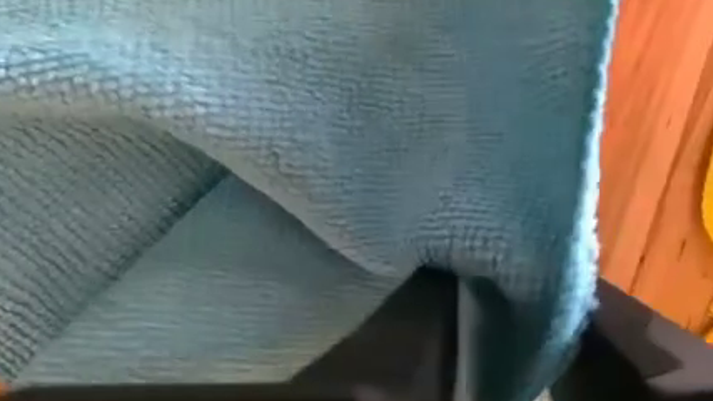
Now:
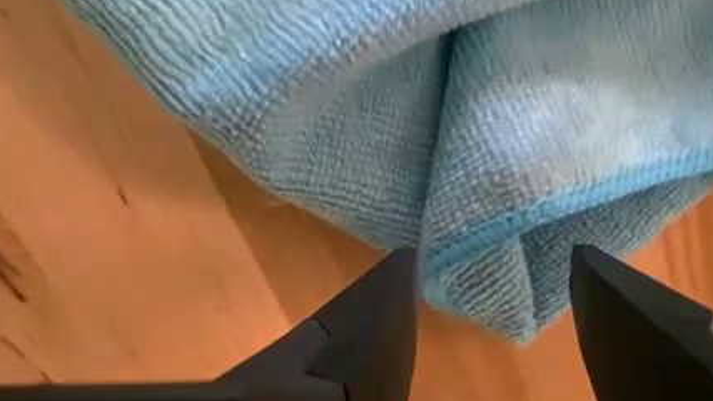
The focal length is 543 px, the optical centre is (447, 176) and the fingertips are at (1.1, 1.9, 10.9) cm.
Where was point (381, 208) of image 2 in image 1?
[7, 307]
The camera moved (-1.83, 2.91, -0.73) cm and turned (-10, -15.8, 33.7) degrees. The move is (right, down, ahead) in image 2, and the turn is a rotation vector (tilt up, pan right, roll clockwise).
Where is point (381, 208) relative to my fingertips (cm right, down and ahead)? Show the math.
In image 1: (7, 307)
Lens distortion: small
Corrected for the turn = (7, 307) rotated by (10, 15.8, -33.7) degrees = (312, 346)
Disparity in y = 346 − 208 = 138 px
Pixels from centre = 346 − 176 = 170 px
Depth = (focal length × move down − pixels from centre × move ahead) ÷ disparity = (543 × 2.91 − 170 × (-0.73)) ÷ 138 = (1580.13 − (-124.1)) ÷ 138 = 1704.23 ÷ 138 = 12.3 cm
Right of the camera = (x − centre x) × depth ÷ focal length = (381 − 447) × 12.3 ÷ 543 = -1.5 cm
Down from the camera = (y − centre y) × depth ÷ focal length = (208 − 176) × 12.3 ÷ 543 = 0.7 cm
From the fingertips = (right, down, depth) − fingertips = (-1.5, 0.7, 12.3) − (1.1, 1.9, 10.9) = (-2.6, -1.2, 1.4) cm
If I closed now, would that point be between the fingertips? no
